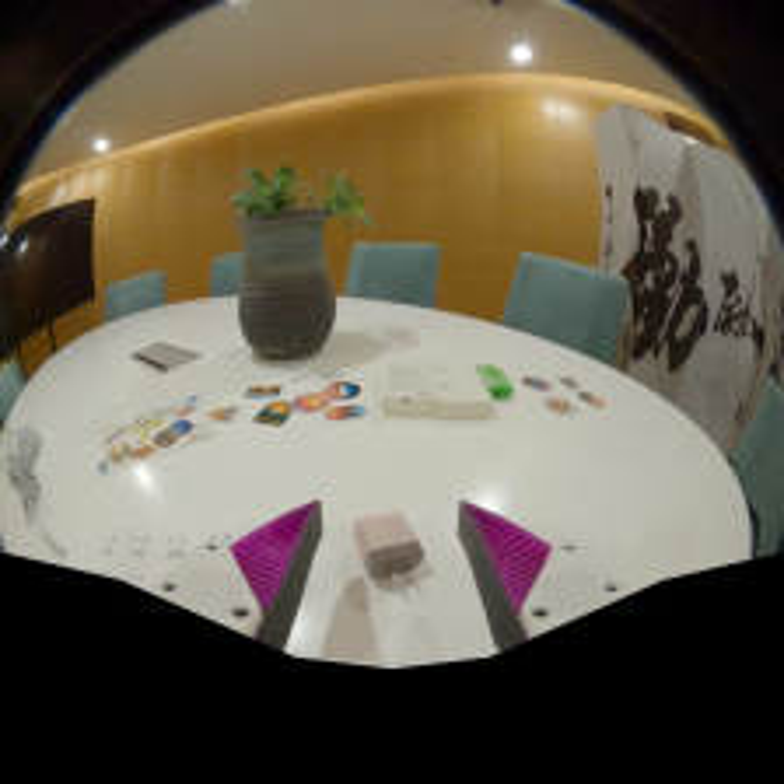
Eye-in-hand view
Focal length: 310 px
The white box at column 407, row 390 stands 2.9 cm high.
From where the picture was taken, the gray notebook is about 61.0 cm away.
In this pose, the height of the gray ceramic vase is 26.4 cm.
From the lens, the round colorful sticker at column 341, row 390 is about 46.8 cm away.
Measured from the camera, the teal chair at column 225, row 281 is 152.0 cm away.
